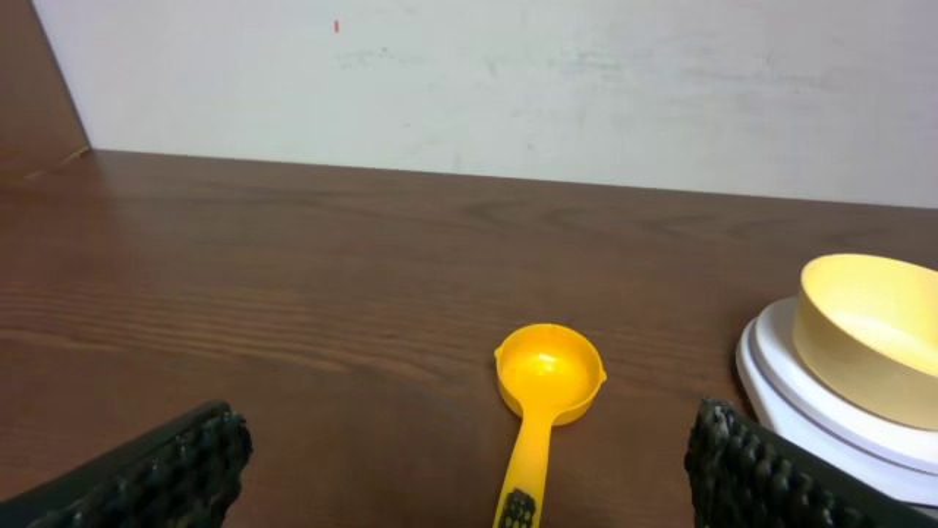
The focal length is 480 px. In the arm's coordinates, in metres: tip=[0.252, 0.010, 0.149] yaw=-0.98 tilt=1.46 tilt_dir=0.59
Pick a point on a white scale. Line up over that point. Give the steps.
White scale: at (884, 452)
Where the gripper would land: below the picture
Offset right in the picture ≈ 0.225 m
Offset up in the picture ≈ 0.096 m
Picture right, in the arm's axes = (cos(yaw), sin(yaw)) = (cos(-0.98), sin(-0.98)) = (0.557, -0.830)
Picture up, in the arm's axes = (-sin(yaw), cos(yaw)) = (0.830, 0.557)
Move = offset right * picture right + offset up * picture up = 0.225 * (0.557, -0.830) + 0.096 * (0.830, 0.557) = (0.205, -0.133) m
Goal = tip + move = (0.252, 0.010) + (0.205, -0.133) = (0.457, -0.123) m
Length of the move = sqrt(0.205^2 + (-0.133)^2) = 0.244 m
Already lined up (within 0.02 m)? 0.244 >= 0.02, so no
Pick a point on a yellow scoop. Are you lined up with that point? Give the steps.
Yellow scoop: at (551, 374)
Where the gripper would land: below the picture
Offset right in the picture ≈ 0.060 m
Offset up in the picture ≈ 0.162 m
Picture right, in the arm's axes = (cos(yaw), sin(yaw)) = (cos(-0.98), sin(-0.98)) = (0.557, -0.830)
Picture up, in the arm's axes = (-sin(yaw), cos(yaw)) = (0.830, 0.557)
Move = offset right * picture right + offset up * picture up = 0.060 * (0.557, -0.830) + 0.162 * (0.830, 0.557) = (0.168, 0.040) m
Goal = tip + move = (0.252, 0.010) + (0.168, 0.040) = (0.420, 0.050) m
Length of the move = sqrt(0.168^2 + 0.040^2) = 0.173 m
Lined up (within 0.02 m)? 0.173 >= 0.02, so no
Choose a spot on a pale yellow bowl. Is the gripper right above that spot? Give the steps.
Pale yellow bowl: at (868, 298)
Where the gripper would land: below the picture
Offset right in the picture ≈ 0.269 m
Offset up in the picture ≈ 0.191 m
Picture right, in the arm's axes = (cos(yaw), sin(yaw)) = (cos(-0.98), sin(-0.98)) = (0.557, -0.830)
Picture up, in the arm's axes = (-sin(yaw), cos(yaw)) = (0.830, 0.557)
Move = offset right * picture right + offset up * picture up = 0.269 * (0.557, -0.830) + 0.191 * (0.830, 0.557) = (0.308, -0.117) m
Goal = tip + move = (0.252, 0.010) + (0.308, -0.117) = (0.560, -0.107) m
Length of the move = sqrt(0.308^2 + (-0.117)^2) = 0.329 m
Lined up (within 0.02 m)? 0.329 >= 0.02, so no
